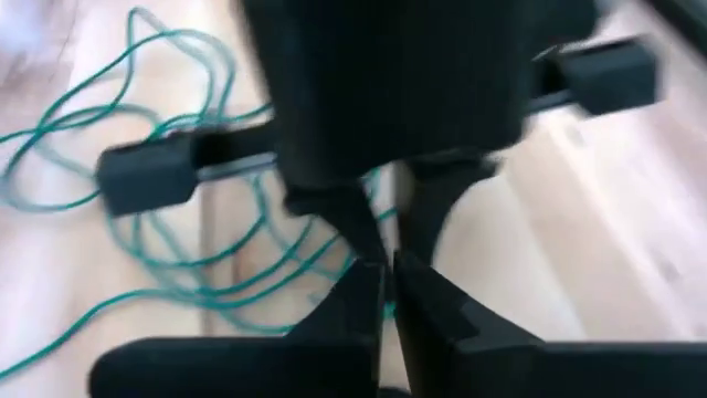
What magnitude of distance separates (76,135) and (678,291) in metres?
0.355

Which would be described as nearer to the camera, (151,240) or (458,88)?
(458,88)

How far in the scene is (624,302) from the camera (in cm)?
17.5

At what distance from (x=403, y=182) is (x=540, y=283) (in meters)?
0.099

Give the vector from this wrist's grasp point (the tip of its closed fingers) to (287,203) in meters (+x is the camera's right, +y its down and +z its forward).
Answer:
(-0.033, -0.018, 0.007)

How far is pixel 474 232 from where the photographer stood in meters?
0.194

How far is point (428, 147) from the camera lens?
0.067 m

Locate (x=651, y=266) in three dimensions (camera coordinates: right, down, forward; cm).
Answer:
(15.4, 3.4, 18.4)

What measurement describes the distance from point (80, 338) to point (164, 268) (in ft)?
0.152

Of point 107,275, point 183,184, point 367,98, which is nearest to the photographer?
point 367,98

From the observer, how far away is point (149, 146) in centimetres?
11.0

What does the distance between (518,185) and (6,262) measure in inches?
11.11

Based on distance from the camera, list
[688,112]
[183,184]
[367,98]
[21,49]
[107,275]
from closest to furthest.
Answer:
[367,98] < [183,184] < [107,275] < [688,112] < [21,49]

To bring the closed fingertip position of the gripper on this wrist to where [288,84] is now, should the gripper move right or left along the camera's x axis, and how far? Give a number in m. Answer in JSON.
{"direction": "left", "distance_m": 0.022}

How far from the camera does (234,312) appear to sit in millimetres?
172

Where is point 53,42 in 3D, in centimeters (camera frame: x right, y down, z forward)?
(-23.2, -12.1, 27.1)

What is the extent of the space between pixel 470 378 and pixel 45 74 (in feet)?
1.096

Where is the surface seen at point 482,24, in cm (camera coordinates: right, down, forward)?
(2.0, -2.8, 5.6)

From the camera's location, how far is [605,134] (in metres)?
0.228

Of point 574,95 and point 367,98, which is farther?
point 574,95

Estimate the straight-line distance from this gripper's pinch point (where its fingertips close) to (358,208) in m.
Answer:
0.024

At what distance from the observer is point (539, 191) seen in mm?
207

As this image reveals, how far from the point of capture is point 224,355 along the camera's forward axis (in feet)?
0.112

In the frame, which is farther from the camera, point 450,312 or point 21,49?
point 21,49

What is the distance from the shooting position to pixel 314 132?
0.209 feet

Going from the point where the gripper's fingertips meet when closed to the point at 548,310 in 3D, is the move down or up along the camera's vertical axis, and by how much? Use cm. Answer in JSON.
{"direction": "down", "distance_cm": 3.5}

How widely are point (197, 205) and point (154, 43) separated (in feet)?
0.510
